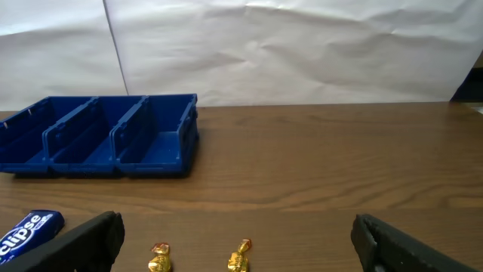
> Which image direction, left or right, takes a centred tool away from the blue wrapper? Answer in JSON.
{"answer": "right"}
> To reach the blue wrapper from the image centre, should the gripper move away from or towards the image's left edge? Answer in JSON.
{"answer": "towards"}
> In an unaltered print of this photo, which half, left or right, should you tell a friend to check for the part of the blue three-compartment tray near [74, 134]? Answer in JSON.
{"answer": "left"}
